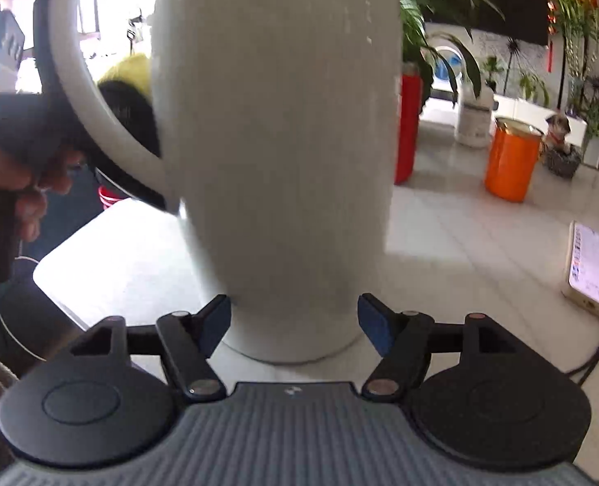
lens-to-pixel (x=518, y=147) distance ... 12 in
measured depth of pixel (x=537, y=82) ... 54 in
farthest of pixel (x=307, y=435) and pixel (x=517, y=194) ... pixel (x=517, y=194)
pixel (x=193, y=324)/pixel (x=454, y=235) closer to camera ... pixel (x=193, y=324)
